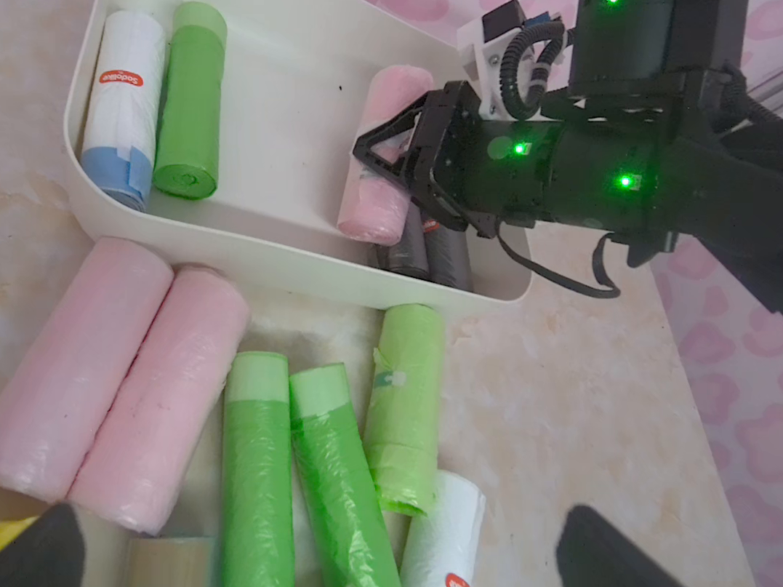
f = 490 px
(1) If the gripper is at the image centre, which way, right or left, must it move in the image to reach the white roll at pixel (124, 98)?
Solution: Left
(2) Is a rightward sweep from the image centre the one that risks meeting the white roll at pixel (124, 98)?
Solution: No
